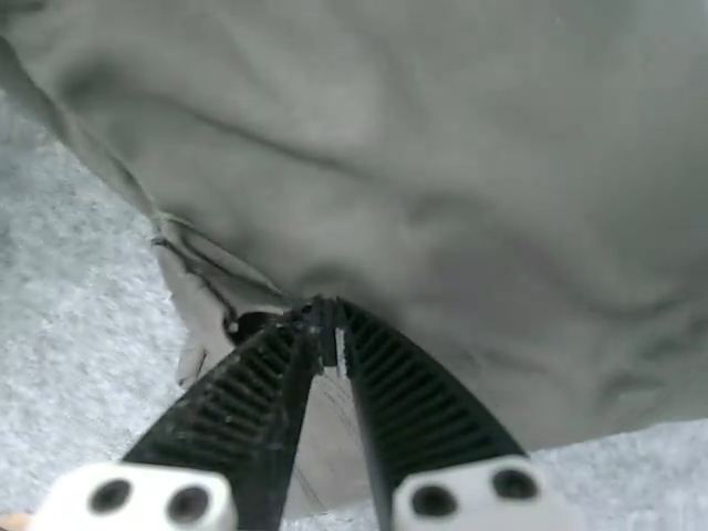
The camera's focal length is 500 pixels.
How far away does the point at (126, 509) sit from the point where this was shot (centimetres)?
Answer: 7 centimetres or so.
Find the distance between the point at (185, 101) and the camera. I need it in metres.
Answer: Looks like 0.14 metres.
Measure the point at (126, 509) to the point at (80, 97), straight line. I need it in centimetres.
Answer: Somewhere around 11 centimetres.
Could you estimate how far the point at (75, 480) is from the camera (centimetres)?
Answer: Estimated at 8 centimetres.
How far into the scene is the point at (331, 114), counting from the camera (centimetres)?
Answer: The camera is 14 centimetres from the point at (331, 114).
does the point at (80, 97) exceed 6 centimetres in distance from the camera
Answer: yes
